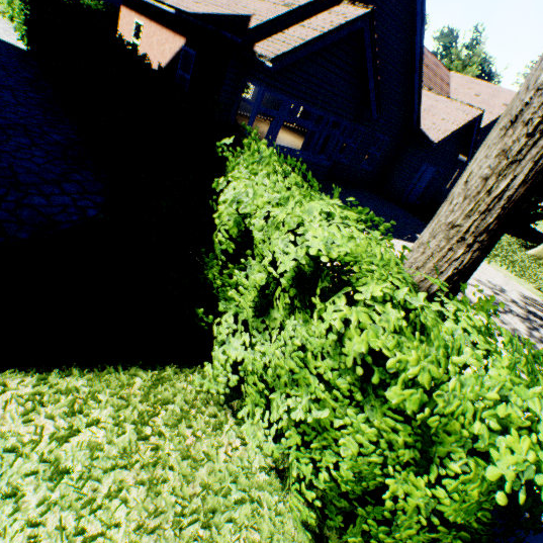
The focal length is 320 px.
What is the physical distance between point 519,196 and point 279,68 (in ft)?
24.4

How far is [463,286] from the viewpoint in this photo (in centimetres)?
249

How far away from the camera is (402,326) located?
2.10 m

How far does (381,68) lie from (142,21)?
988 centimetres

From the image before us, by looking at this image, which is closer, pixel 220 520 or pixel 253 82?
pixel 220 520

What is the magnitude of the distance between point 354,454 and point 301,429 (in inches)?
19.7

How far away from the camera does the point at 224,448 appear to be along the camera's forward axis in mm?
3138

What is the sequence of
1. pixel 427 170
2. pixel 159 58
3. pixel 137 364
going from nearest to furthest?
pixel 137 364 < pixel 159 58 < pixel 427 170

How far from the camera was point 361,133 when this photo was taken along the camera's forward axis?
45.2 ft

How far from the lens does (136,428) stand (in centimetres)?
297

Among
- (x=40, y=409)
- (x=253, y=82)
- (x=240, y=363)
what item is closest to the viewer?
(x=40, y=409)

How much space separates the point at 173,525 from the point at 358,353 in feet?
6.30

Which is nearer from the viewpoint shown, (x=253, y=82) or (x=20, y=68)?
(x=253, y=82)

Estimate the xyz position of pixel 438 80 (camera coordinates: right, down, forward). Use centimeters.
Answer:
(1067, -1219, 1997)

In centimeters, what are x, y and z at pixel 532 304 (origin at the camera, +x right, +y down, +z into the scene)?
(907, 114, 1103)

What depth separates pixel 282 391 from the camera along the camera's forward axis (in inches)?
111

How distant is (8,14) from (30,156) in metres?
14.5

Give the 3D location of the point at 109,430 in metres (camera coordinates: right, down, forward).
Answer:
(-1.35, 1.33, 2.80)

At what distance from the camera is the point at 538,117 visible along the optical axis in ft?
7.14

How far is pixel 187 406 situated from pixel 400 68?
14.7 metres

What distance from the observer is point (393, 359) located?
1679 millimetres

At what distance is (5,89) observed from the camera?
8.38 m

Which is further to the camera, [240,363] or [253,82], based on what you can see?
[253,82]
